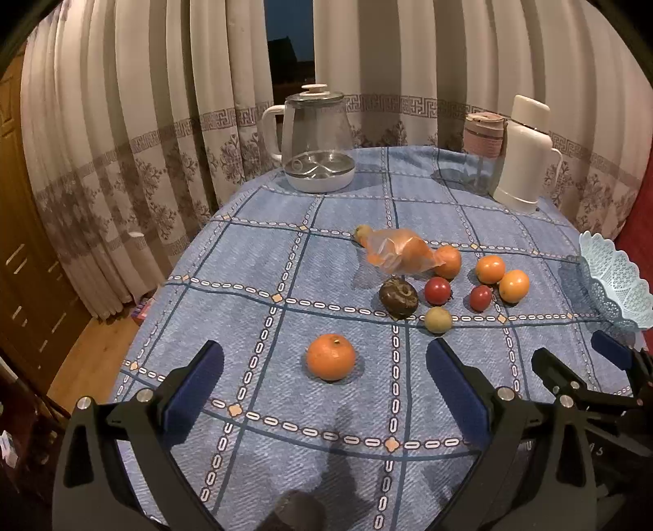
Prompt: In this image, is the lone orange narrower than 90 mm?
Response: yes

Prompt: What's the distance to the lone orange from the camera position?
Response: 186 mm

